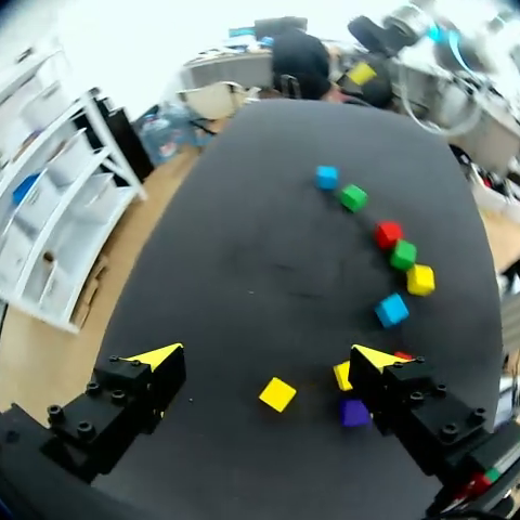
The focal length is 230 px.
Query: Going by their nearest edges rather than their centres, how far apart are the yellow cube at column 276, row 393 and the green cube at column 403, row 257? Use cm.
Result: 22
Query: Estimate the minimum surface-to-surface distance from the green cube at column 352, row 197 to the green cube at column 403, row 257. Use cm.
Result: 9
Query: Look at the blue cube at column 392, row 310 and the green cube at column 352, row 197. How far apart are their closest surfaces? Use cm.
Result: 16
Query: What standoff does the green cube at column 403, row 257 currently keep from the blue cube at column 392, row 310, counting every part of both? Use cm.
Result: 5
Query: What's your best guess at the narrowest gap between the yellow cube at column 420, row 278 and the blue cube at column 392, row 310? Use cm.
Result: 3
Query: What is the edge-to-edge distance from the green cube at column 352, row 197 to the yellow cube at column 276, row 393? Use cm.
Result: 28
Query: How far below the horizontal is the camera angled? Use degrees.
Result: 59
